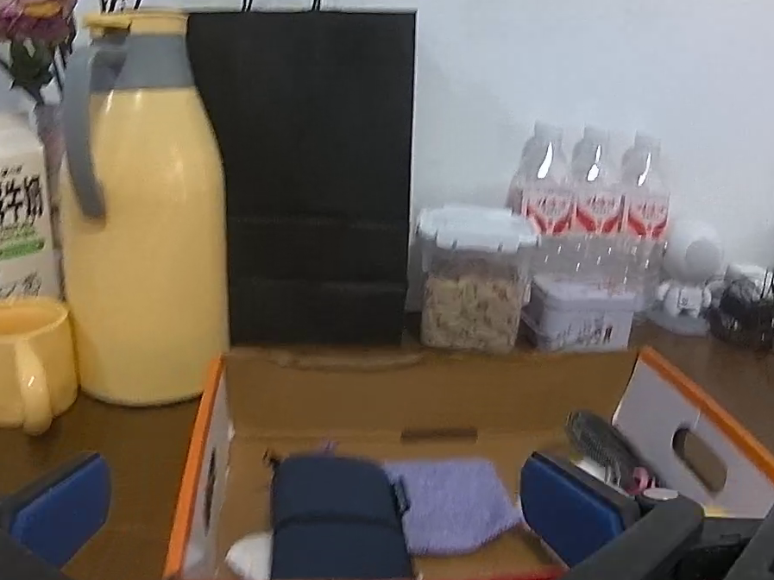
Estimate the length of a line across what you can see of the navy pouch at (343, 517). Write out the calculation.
True size ≈ 7.0 cm
Edges: (270, 518), (402, 517)
Apparent size = sqrt((402 - 270)^2 + (518 - 517)^2) = 132 px
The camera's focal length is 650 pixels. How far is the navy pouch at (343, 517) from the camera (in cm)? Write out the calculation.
Distance = focal length * true size / apparent size = 650 * 7.0 / 132 = 34.5 cm
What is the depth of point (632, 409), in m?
0.455
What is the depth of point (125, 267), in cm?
47.7
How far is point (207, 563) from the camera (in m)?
0.315
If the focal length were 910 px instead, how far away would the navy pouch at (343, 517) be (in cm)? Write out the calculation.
Distance = focal length * true size / apparent size = 910 * 7.0 / 132 = 48.3 cm
